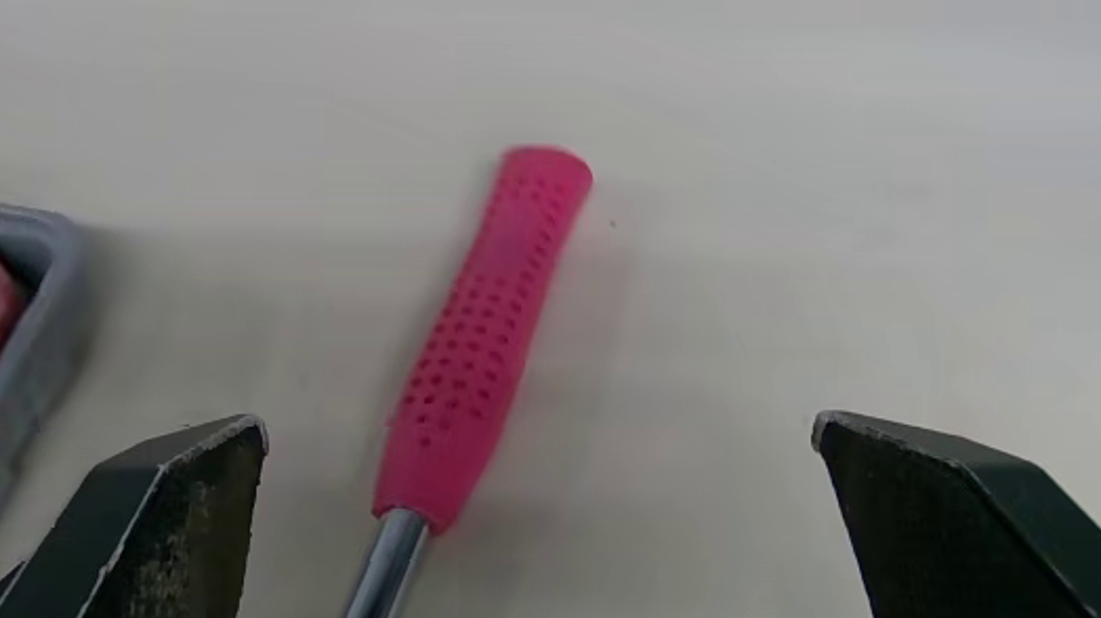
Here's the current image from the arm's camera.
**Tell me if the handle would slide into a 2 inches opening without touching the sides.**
yep

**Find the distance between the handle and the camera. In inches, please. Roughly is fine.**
6

